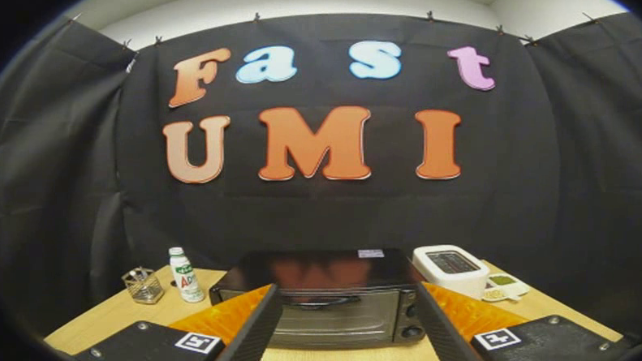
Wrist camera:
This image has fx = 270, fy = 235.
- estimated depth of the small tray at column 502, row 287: 53.4cm
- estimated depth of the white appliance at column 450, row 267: 45.7cm
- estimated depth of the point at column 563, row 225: 73.0cm
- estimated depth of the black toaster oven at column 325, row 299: 34.5cm
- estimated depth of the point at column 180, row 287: 55.3cm
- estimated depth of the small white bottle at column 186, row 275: 56.1cm
